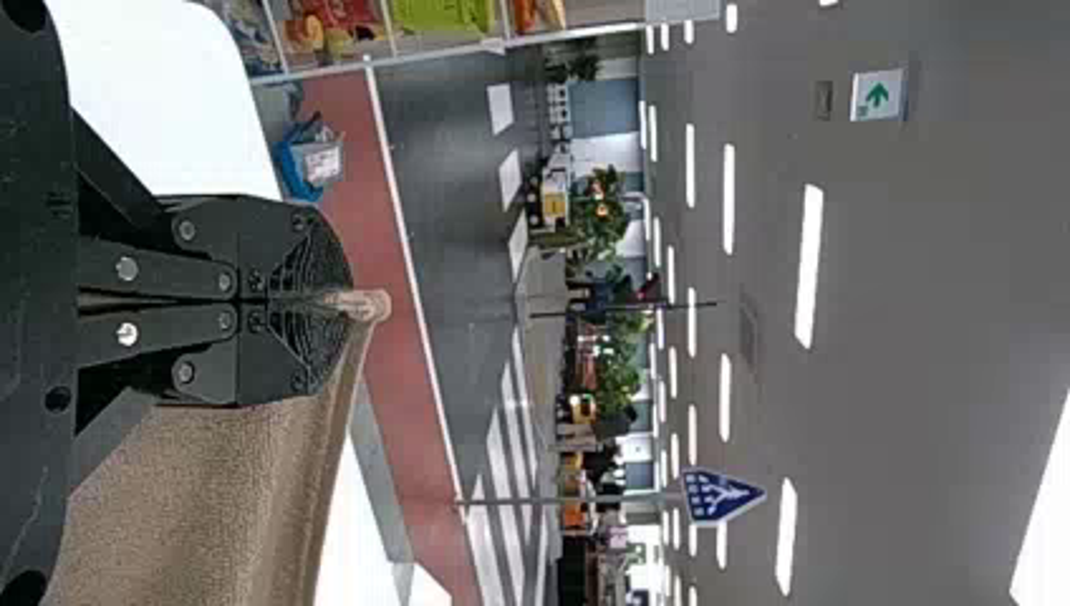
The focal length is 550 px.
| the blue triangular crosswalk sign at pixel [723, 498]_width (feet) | 1.6 |
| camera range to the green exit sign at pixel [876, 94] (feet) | 8.8 |
